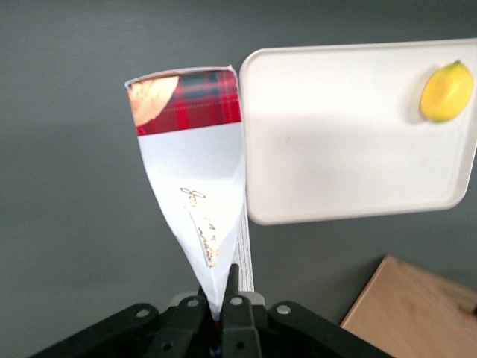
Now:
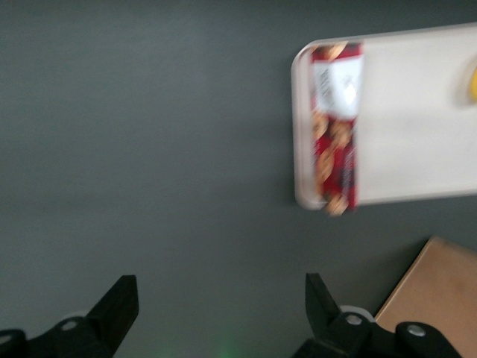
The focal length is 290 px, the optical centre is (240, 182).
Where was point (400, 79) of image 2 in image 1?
[352, 92]
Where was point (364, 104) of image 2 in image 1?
[316, 116]
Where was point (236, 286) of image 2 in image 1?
hidden
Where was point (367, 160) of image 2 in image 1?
[320, 175]
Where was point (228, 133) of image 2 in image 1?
hidden
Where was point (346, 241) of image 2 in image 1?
[301, 259]
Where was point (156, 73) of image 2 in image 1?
[89, 76]
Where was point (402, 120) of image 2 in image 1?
[356, 134]
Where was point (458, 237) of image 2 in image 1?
[413, 254]
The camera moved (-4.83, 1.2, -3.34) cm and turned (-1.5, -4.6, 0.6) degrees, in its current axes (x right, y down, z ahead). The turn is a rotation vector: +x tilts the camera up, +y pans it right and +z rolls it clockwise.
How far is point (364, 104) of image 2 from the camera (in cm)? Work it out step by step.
Same point in image 1: (316, 116)
Lens distortion: small
Corrected for the turn = (316, 116) rotated by (1.5, 4.6, -0.6) degrees = (341, 105)
Shift in x = 341 - 364 = -23 px
Pixels from centre = 341 - 240 = 101 px
Depth = (focal length · move right - pixels from centre · move ahead) / shift = (290 · (-4.83) - 101 · (-3.34)) / (-23) = (-1400.7 - (-337.34)) / (-23) = -1063.36 / (-23) = 46.2 cm
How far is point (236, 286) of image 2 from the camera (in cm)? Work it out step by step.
Same point in image 1: hidden, so can't triangulate
Estimated depth ≈ 57.8 cm
